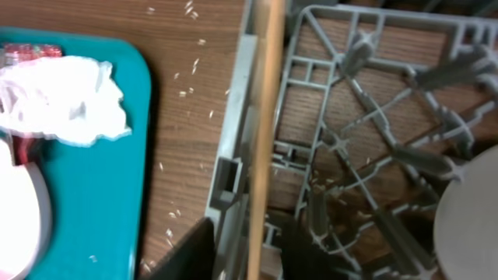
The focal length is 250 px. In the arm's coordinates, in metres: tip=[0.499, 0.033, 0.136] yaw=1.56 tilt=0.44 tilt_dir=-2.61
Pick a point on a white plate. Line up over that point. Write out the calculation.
White plate: pixel (465, 224)
Where the gripper would land: (282, 171)
Offset right in the picture ≈ 0.110 m
Offset up in the picture ≈ -0.016 m
Picture right, in the arm's axes = (cos(yaw), sin(yaw)) = (cos(1.56), sin(1.56)) = (0.011, 1.000)
Picture up, in the arm's axes = (-sin(yaw), cos(yaw)) = (-1.000, 0.011)
Move = offset right × picture right + offset up × picture up = 0.110 × (0.011, 1.000) + (-0.016) × (-1.000, 0.011) = (0.017, 0.110) m
New position = tip + move = (0.499, 0.033) + (0.017, 0.110) = (0.516, 0.143) m
Length of the move = √(0.017² + 0.110²) = 0.111 m
Lined up to begin with (within 0.02 m)? 0.111 ≥ 0.02, so no
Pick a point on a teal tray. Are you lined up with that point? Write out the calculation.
Teal tray: pixel (94, 175)
Where the gripper would land: (282, 171)
Offset right in the picture ≈ -0.212 m
Offset up in the picture ≈ -0.017 m
Picture right, in the arm's axes = (cos(yaw), sin(yaw)) = (cos(1.56), sin(1.56)) = (0.011, 1.000)
Picture up, in the arm's axes = (-sin(yaw), cos(yaw)) = (-1.000, 0.011)
Move = offset right × picture right + offset up × picture up = -0.212 × (0.011, 1.000) + (-0.017) × (-1.000, 0.011) = (0.015, -0.212) m
New position = tip + move = (0.499, 0.033) + (0.015, -0.212) = (0.514, -0.179) m
Length of the move = √(0.015² + (-0.212)²) = 0.213 m
Lined up (within 0.02 m)? 0.213 ≥ 0.02, so no
